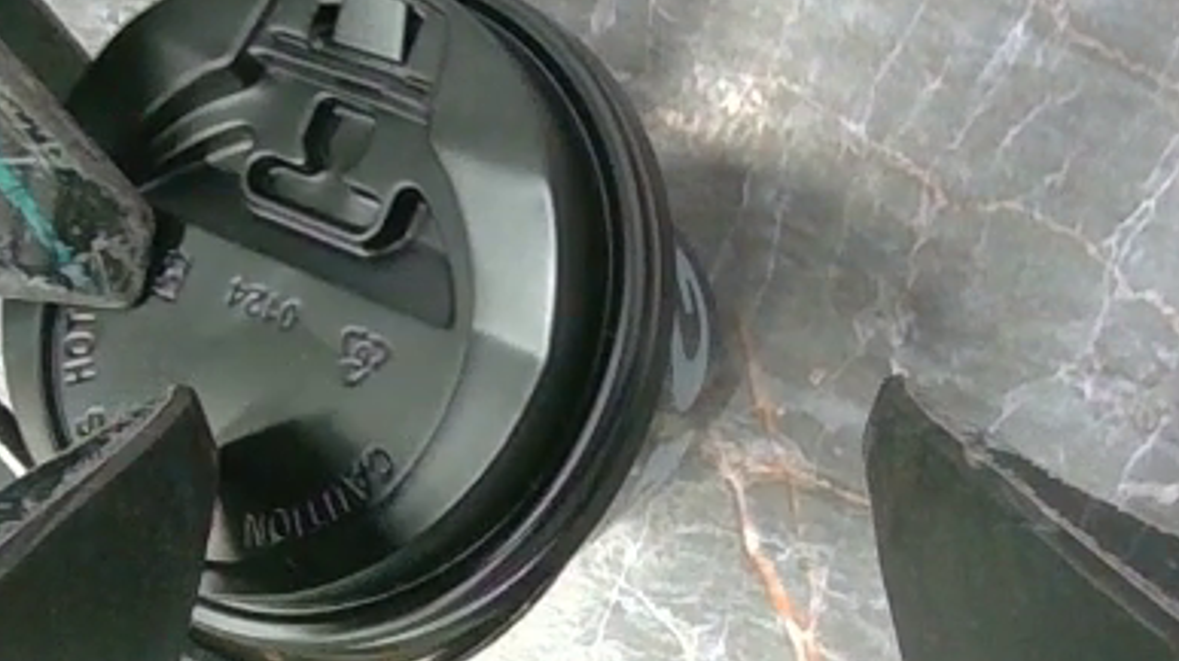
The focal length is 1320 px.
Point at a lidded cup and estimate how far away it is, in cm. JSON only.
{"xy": [330, 315], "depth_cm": 15.6}
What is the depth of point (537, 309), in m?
0.146
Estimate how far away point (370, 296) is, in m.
0.155
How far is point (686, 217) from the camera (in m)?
0.248
